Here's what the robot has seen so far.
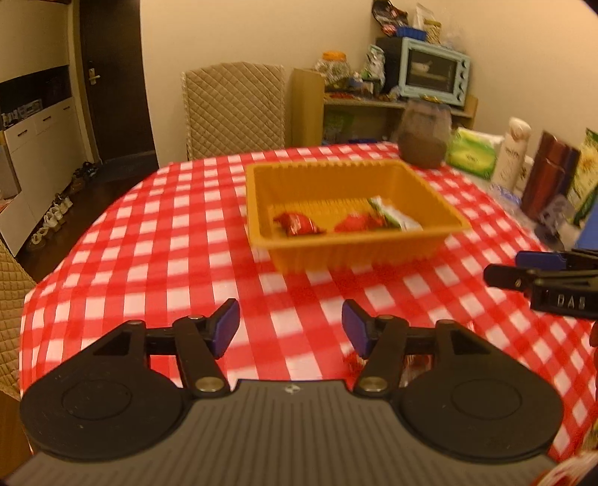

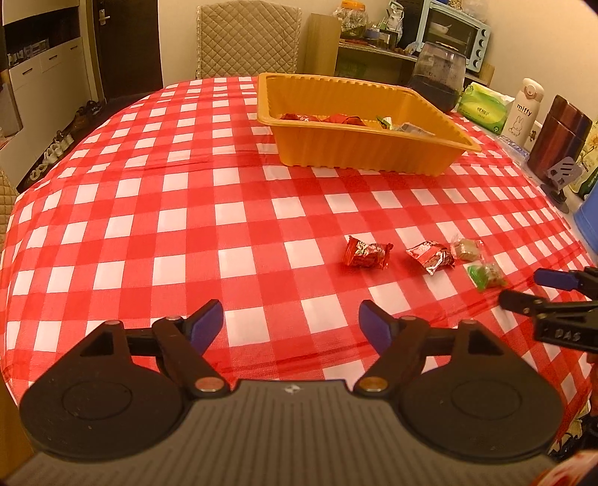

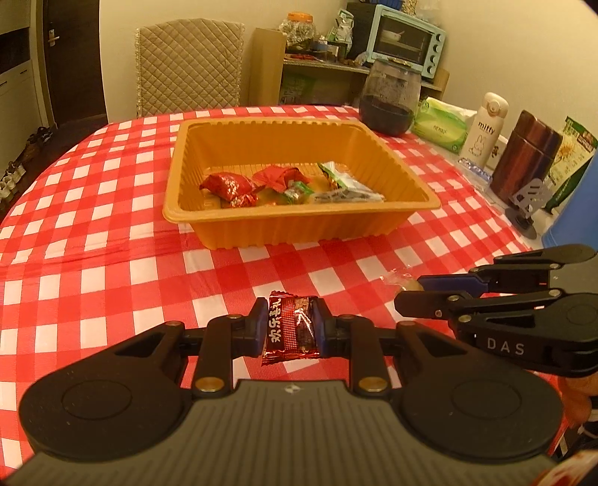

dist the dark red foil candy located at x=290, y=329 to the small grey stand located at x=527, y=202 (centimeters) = 51.0
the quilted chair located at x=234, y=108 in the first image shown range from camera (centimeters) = 107.4
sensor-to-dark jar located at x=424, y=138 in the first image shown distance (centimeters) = 55.6
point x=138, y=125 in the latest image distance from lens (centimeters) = 46.2
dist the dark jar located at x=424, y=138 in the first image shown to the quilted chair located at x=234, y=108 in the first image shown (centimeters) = 81.6
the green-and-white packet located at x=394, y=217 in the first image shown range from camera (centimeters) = 38.9
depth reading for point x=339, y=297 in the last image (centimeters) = 25.2
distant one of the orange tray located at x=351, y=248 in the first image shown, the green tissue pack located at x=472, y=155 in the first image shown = green tissue pack
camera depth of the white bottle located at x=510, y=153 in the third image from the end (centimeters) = 47.1
